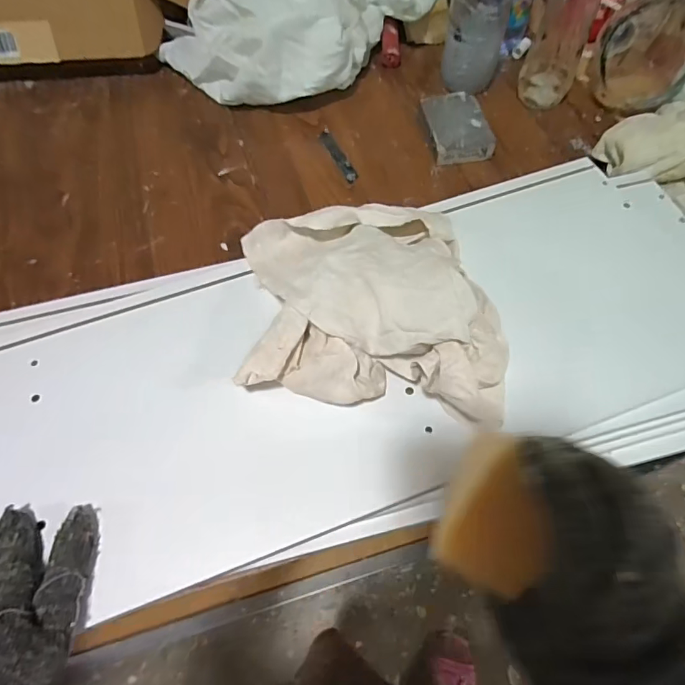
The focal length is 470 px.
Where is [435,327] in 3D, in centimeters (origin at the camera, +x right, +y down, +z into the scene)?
(5.9, -1.0, 29.4)

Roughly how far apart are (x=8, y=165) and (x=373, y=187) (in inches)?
18.28

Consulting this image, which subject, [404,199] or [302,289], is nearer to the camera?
[302,289]

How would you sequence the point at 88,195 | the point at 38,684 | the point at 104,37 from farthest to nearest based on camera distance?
the point at 104,37, the point at 88,195, the point at 38,684

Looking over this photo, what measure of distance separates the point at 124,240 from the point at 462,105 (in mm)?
431

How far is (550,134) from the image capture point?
58.0 cm

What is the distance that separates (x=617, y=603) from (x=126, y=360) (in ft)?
1.160

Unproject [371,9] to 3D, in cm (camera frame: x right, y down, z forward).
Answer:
(4.1, -47.5, 66.6)

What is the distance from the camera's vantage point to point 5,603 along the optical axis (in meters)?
0.253

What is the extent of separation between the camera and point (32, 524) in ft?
0.984

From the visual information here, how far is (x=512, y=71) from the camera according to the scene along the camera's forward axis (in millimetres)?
639

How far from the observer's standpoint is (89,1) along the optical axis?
0.601 meters

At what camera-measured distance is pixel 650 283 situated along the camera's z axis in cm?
40.8

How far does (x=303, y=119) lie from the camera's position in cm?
60.6

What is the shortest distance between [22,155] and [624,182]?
2.316 feet

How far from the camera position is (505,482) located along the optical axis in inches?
9.05

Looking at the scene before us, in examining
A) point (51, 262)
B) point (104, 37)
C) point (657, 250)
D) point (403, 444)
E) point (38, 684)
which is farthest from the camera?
point (104, 37)

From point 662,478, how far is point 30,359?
4.670ft

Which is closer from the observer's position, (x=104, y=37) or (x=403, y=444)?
(x=403, y=444)

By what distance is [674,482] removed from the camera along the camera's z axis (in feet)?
4.010

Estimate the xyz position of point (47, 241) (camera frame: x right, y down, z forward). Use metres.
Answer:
(-0.327, -0.111, 0.517)

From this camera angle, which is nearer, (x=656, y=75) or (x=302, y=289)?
(x=302, y=289)

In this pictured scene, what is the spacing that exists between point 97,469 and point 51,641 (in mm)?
136
